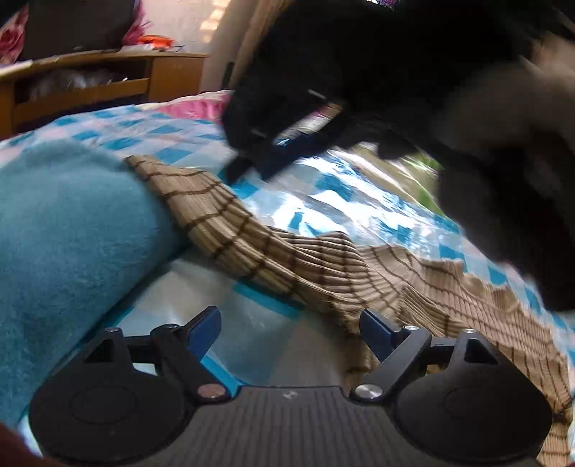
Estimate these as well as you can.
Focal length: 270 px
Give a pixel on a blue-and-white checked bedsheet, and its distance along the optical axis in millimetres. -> <359, 200>, 395 mm
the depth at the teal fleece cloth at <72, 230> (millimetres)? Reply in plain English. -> It's 124 mm away.
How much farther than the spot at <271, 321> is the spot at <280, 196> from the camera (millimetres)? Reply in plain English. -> About 146 mm.
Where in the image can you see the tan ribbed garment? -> <288, 259>
